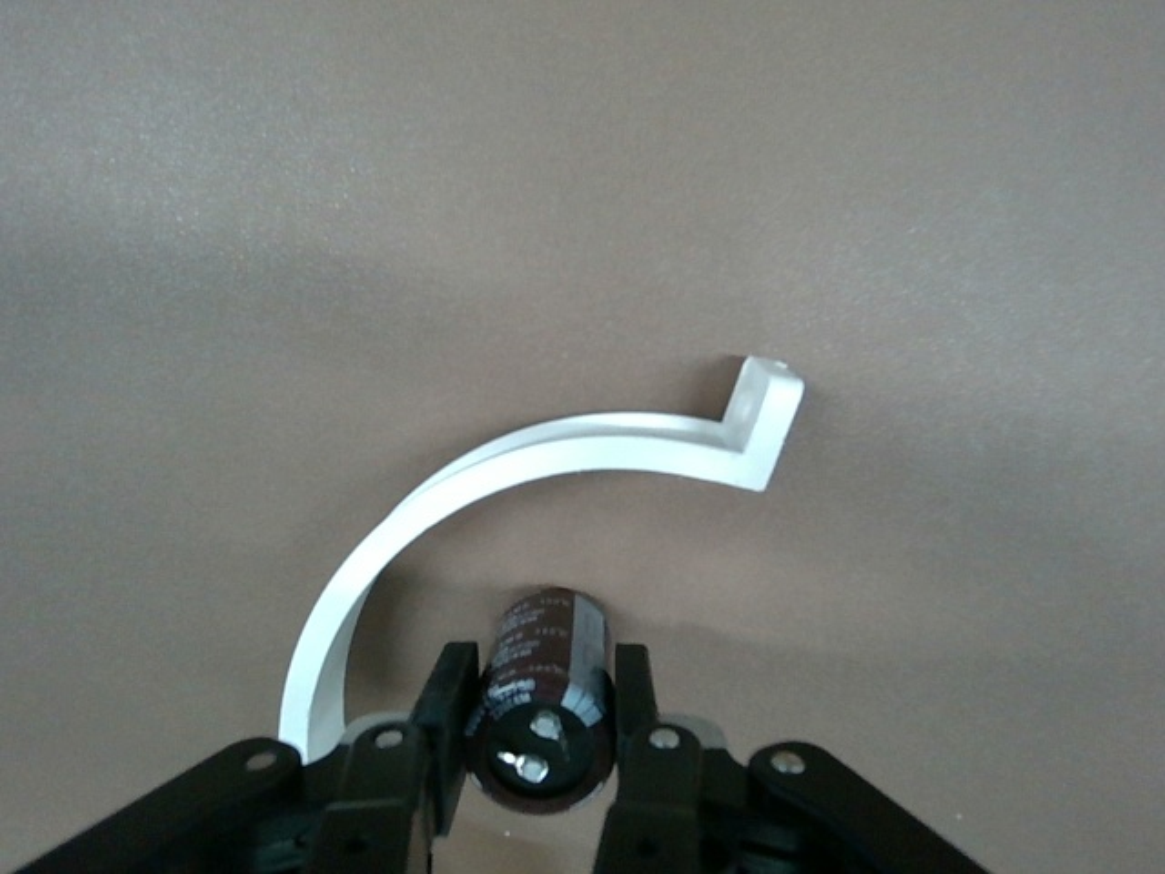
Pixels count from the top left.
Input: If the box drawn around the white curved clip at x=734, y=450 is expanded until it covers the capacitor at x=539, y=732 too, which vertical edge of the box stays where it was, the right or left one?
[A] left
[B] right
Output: B
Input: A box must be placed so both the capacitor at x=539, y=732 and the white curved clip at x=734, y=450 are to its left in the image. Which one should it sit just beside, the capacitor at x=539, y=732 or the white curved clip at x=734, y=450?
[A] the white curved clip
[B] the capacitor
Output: A
